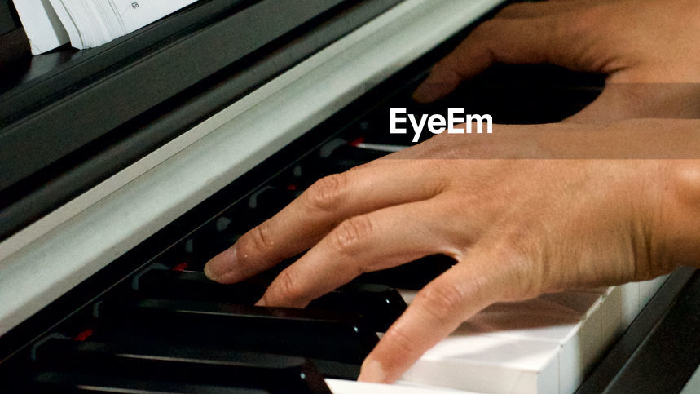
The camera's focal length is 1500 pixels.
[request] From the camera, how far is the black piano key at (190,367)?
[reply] 42.8 centimetres.
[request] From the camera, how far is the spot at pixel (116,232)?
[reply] 45.7 centimetres.
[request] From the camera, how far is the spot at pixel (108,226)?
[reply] 45.6 centimetres.
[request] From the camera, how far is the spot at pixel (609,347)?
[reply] 48.0 centimetres.
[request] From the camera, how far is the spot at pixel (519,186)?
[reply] 46.4 centimetres.
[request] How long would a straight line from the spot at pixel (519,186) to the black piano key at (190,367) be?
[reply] 11.3 centimetres.
